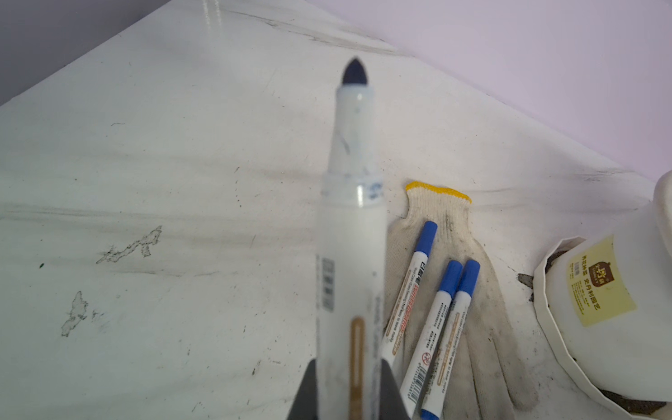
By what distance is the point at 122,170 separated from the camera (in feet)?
0.916

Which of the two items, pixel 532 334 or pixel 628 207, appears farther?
pixel 628 207

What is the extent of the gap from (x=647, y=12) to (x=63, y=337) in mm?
616

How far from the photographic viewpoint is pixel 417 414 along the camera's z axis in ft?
0.747

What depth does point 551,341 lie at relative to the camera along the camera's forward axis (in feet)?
0.921

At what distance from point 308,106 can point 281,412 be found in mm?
288

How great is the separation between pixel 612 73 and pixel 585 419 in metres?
0.382

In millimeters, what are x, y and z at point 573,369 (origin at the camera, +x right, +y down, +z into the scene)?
(214, 134, 266)

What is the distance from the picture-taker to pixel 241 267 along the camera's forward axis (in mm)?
260

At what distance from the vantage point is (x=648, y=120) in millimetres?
393

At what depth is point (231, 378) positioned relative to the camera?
22.2cm

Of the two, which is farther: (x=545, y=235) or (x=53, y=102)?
(x=545, y=235)

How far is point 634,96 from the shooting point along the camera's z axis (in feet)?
1.253

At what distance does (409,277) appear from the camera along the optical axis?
0.900ft

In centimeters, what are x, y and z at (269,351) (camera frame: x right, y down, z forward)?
(-5.0, 10.0, 23.5)

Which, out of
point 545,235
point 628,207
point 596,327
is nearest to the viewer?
point 596,327

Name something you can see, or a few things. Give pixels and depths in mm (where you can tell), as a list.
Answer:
- knit glove [483,313]: 278 mm
- uncapped white pen [349,243]

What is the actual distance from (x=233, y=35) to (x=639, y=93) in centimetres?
53.2
